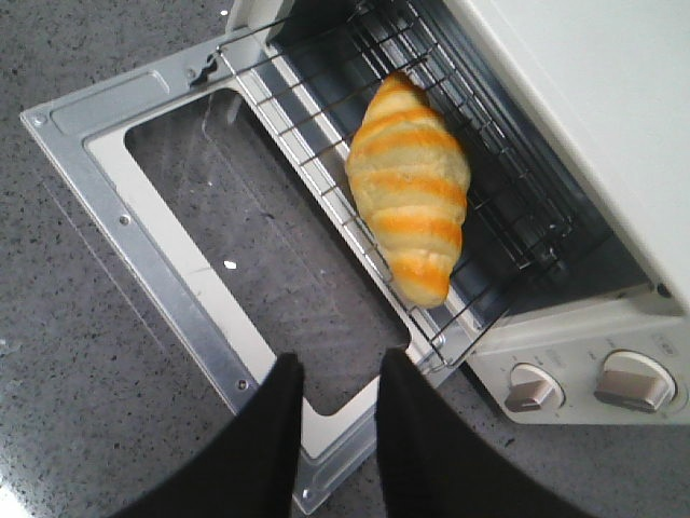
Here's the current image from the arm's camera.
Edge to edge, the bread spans 7 centimetres.
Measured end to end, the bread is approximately 12 centimetres.
